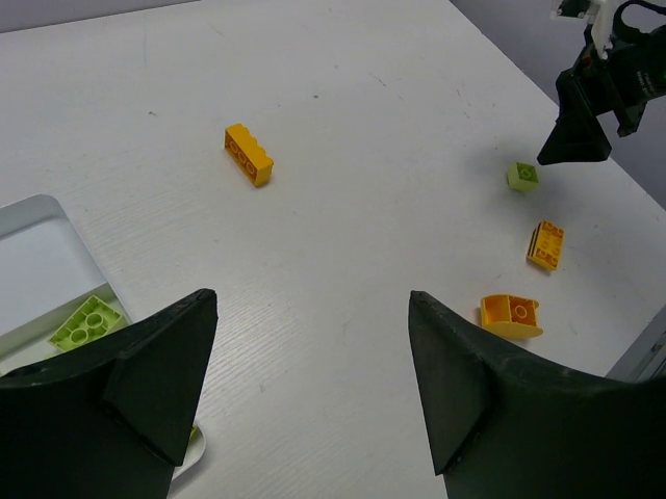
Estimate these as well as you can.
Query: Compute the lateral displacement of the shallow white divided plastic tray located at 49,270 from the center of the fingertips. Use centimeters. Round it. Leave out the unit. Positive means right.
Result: -24
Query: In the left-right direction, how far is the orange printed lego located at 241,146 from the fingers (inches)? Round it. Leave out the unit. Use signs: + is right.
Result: -3
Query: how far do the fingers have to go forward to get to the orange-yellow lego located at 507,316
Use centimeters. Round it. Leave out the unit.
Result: 13
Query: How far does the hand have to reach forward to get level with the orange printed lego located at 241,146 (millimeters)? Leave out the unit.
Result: 282
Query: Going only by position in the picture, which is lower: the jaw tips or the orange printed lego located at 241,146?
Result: the jaw tips
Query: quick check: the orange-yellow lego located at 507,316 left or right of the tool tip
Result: right
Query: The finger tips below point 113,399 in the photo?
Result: no
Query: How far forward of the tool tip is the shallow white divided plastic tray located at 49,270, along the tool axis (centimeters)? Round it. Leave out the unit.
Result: 13
